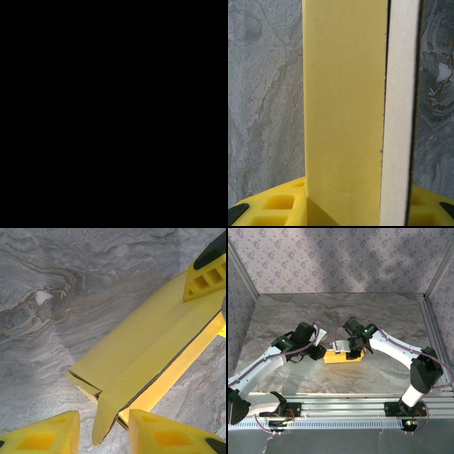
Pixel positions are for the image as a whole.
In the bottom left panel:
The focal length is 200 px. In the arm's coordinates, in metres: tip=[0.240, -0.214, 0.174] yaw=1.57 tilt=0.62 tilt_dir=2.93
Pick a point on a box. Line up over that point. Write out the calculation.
Box: pixel (137, 352)
Going straight down, the gripper lands at: (102, 419)
Error right in the image: about 0.028 m
Error up in the image: about 0.037 m
Image right, in the arm's axes = (cos(yaw), sin(yaw)) = (cos(1.57), sin(1.57)) = (0.001, 1.000)
Image up, in the arm's axes = (-sin(yaw), cos(yaw)) = (-1.000, 0.001)
Move = error right * image right + error up * image up = 0.028 * (0.001, 1.000) + 0.037 * (-1.000, 0.001) = (-0.037, 0.028) m
Target = tip + move = (0.240, -0.214) + (-0.037, 0.028) = (0.203, -0.186) m
Length of the move = sqrt((-0.037)^2 + 0.028^2) = 0.046 m
Lined up to begin with (within 0.02 m)? 0.046 >= 0.02, so no
